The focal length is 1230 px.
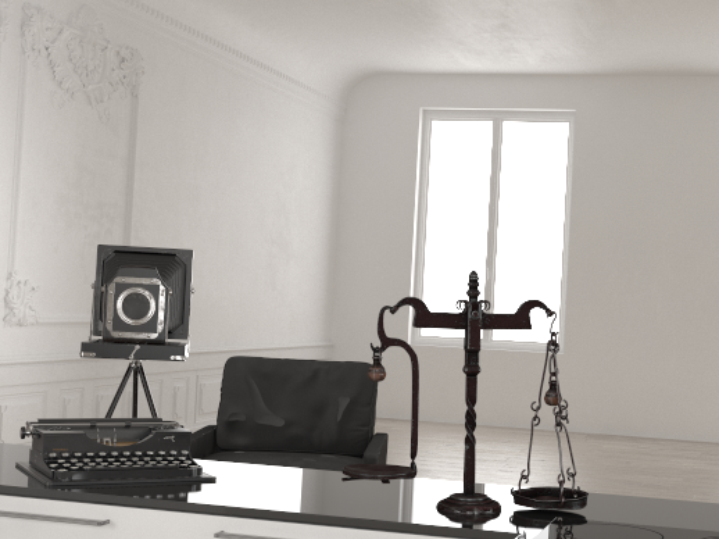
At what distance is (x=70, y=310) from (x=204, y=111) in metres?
2.54

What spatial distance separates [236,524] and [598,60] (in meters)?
10.4

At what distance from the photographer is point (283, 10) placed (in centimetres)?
1101

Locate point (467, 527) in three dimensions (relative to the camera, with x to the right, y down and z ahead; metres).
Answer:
(0.20, 0.48, 2.28)

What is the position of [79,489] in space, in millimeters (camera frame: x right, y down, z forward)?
(-562, 446, 2559)

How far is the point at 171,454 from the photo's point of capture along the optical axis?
2836 mm

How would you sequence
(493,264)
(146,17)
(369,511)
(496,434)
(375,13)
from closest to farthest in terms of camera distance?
(369,511) < (146,17) < (375,13) < (496,434) < (493,264)

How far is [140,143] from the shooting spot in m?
9.72

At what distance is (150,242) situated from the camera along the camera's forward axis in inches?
391

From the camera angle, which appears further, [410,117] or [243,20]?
[410,117]

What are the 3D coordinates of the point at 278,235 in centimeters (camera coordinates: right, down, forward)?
(-79, -34, 1231)

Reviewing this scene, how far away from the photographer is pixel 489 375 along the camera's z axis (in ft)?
43.4

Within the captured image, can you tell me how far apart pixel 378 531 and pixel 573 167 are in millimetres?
11052

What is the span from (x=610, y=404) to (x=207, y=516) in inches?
426

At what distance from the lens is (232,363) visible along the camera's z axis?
261 inches

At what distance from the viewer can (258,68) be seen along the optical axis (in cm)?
1166

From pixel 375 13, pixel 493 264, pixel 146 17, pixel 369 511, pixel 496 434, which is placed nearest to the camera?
pixel 369 511

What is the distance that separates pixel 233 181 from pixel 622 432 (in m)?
4.86

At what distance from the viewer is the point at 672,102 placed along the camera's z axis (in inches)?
500

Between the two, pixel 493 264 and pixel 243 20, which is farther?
pixel 493 264

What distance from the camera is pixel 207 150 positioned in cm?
1078

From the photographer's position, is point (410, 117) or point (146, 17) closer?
point (146, 17)

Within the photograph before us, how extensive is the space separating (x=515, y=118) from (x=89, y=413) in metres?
6.20
